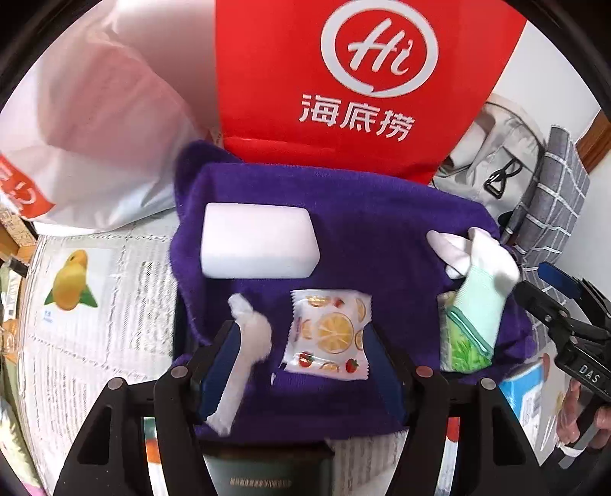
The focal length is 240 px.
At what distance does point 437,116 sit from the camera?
0.482 ft

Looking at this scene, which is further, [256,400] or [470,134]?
[470,134]

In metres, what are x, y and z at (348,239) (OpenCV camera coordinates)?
(0.043, -0.023, 0.211)

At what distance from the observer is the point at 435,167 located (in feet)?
0.676

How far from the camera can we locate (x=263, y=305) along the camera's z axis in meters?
0.175

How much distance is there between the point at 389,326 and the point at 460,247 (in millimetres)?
112

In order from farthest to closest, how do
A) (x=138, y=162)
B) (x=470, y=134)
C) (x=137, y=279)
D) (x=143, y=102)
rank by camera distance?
(x=470, y=134) → (x=137, y=279) → (x=138, y=162) → (x=143, y=102)

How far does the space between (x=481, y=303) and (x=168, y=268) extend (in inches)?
10.99

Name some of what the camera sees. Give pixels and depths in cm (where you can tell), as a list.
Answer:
- white-and-mint glove (481, 282): 16.9 cm
- green zip pouch (462, 343): 16.5 cm
- purple towel (382, 228): 22.3 cm
- white plastic bag (99, 126)
- fruit-print packet (328, 332): 17.1 cm
- white logo (363, 76): 12.3 cm

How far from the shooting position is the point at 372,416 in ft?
0.434

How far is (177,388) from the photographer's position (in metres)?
0.063

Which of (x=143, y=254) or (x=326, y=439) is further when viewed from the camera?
(x=143, y=254)

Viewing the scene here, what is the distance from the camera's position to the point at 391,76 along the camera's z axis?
12.0 cm

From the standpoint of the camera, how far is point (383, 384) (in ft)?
0.268

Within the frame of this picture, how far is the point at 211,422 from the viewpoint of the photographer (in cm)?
9.9

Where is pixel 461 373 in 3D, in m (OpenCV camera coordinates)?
(0.143, 0.097, 0.158)

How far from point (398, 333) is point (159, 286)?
0.674 feet

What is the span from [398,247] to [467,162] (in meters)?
0.148
